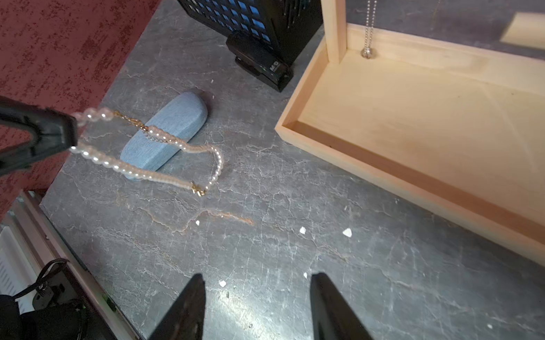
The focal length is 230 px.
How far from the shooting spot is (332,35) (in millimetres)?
270

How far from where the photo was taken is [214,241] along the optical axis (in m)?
0.31

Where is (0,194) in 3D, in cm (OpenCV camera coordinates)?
(-53.8, 4.5, 42.8)

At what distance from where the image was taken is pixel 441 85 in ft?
0.89

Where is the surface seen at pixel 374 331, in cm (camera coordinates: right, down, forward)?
(9.6, 14.2, 24.0)

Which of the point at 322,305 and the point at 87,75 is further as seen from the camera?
the point at 87,75

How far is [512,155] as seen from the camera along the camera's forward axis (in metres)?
0.24

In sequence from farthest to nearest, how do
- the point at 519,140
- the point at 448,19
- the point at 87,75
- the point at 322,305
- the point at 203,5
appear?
the point at 87,75 → the point at 203,5 → the point at 448,19 → the point at 519,140 → the point at 322,305

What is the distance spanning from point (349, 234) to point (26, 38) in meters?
0.59

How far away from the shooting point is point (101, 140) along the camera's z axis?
419 mm

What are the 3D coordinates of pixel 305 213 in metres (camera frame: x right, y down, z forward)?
(0.038, 0.047, 0.282)

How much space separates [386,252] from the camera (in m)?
0.25

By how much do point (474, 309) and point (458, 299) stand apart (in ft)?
0.04

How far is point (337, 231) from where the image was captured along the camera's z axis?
269 millimetres

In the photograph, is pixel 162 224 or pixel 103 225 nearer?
pixel 162 224

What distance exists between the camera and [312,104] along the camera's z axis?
30.9 centimetres

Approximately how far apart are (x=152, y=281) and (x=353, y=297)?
0.839 ft

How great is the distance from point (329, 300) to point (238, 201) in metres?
0.24

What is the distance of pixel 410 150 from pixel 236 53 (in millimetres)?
247

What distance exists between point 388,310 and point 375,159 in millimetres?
140

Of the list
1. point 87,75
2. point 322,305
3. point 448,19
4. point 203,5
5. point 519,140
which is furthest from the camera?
point 87,75

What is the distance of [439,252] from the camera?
23.9 centimetres

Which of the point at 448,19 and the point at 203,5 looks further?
the point at 203,5
